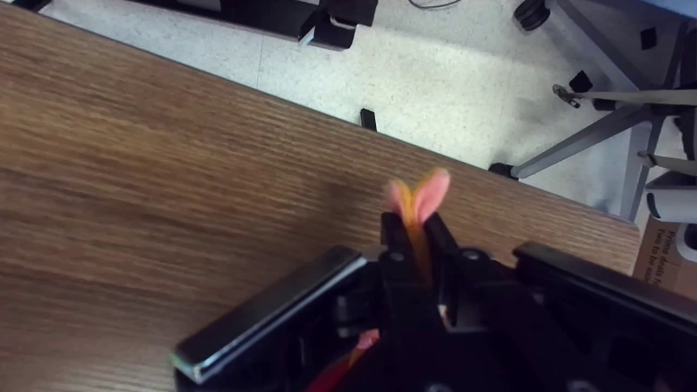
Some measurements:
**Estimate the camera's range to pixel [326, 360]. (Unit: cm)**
roughly 10.8 cm

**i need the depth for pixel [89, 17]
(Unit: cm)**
roughly 77.4 cm

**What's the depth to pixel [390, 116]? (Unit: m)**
roughly 0.947 m

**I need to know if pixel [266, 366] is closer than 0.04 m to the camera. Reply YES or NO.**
NO

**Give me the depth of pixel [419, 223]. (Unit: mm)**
roughly 162 mm

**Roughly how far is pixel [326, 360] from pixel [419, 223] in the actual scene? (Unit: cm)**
roughly 7.3 cm

